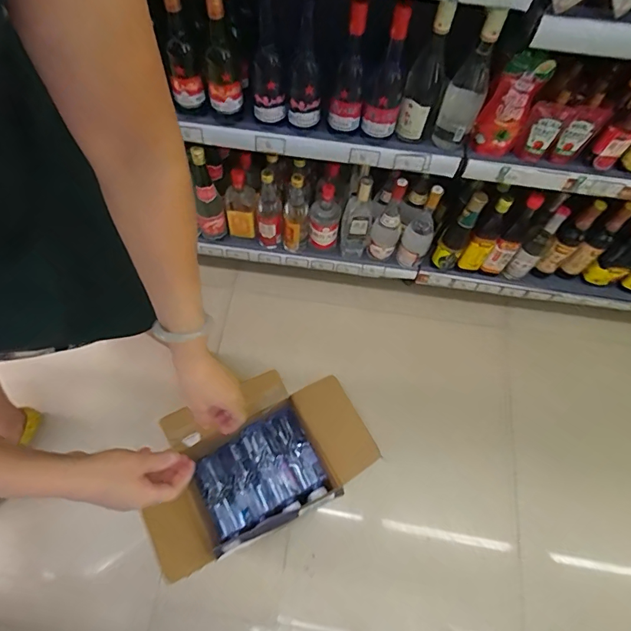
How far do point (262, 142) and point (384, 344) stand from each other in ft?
2.087

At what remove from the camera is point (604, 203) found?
100.0 cm

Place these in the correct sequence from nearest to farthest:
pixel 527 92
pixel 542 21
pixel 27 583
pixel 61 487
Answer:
pixel 61 487
pixel 542 21
pixel 527 92
pixel 27 583

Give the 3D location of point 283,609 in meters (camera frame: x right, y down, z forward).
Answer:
(-0.070, 0.634, 0.910)

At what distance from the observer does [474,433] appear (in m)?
1.138

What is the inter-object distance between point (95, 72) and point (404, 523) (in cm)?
103.0

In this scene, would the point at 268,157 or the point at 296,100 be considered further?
the point at 268,157

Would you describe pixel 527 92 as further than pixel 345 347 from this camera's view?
No

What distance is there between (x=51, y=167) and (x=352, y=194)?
70.2 centimetres

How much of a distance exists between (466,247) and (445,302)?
21.0 cm

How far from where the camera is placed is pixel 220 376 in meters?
0.567

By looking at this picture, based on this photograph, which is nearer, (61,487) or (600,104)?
(61,487)

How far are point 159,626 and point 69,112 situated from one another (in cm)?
106.4

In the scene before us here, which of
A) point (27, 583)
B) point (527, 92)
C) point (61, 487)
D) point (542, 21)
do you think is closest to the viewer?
point (61, 487)

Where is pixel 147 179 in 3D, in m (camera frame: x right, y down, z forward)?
(-0.151, -0.122, 0.387)

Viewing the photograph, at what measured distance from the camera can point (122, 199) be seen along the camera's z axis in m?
0.404

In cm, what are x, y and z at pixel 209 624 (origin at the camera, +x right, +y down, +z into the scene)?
(-23.6, 68.6, 92.9)

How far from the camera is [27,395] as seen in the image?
3.628 ft

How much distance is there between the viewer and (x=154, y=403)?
3.845 ft

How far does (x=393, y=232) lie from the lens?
1102 mm

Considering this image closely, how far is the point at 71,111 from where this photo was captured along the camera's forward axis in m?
0.325

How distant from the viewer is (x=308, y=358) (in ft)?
4.101

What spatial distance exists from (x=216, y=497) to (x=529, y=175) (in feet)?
2.998
